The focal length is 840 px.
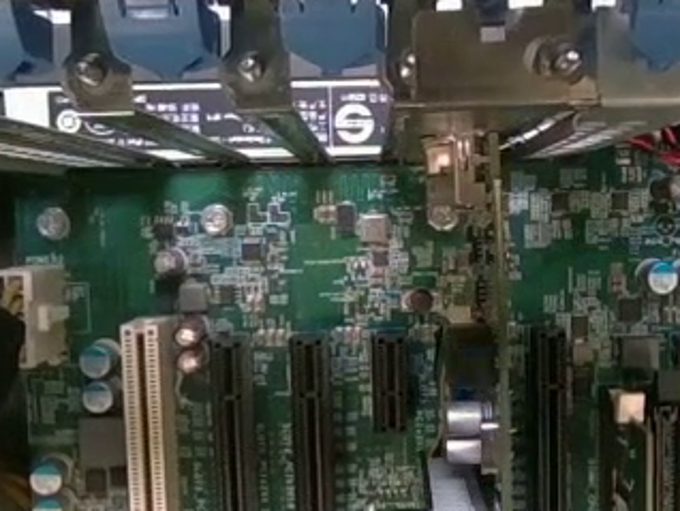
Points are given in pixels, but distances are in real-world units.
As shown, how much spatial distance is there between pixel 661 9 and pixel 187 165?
0.486 feet

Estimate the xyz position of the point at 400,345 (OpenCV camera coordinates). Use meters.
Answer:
(0.015, 0.022, 0.210)

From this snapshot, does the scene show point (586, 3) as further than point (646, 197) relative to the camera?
No

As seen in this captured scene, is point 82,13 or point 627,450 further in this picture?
point 627,450

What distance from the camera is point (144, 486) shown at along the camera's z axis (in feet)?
0.695

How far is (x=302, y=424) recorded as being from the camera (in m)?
0.214

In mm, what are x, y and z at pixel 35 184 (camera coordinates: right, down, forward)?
(-78, -18, 222)

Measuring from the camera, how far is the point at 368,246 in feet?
0.719

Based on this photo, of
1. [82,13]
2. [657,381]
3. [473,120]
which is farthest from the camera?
[657,381]

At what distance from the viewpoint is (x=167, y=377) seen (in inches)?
8.50

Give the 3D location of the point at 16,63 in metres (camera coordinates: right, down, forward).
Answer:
(-0.038, -0.022, 0.102)

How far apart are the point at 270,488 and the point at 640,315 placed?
4.23 inches

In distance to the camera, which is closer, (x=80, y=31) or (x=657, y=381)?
(x=80, y=31)

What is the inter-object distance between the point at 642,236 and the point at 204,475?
131mm

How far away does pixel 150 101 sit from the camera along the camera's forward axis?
0.115 metres

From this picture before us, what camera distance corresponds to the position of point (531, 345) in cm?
21.6

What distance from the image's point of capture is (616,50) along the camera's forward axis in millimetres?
106

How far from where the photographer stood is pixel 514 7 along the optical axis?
0.350 feet

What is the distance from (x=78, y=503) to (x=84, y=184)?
0.271 ft

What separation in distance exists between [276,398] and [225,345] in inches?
0.84

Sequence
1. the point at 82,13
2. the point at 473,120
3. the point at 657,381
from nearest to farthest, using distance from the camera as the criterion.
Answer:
1. the point at 82,13
2. the point at 473,120
3. the point at 657,381

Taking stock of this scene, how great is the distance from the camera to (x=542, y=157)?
19.5 centimetres

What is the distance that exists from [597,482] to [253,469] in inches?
3.59
